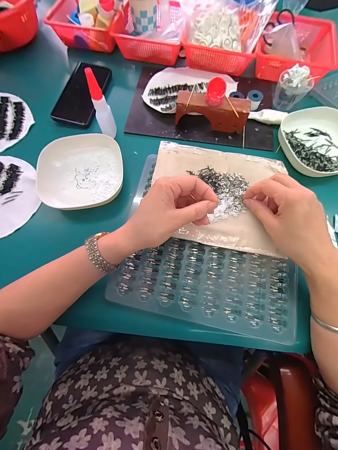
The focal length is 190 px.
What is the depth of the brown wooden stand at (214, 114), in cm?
35.8
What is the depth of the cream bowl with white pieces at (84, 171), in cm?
32.6
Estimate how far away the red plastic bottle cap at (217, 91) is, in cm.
32.2
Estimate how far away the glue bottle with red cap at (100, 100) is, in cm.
31.6
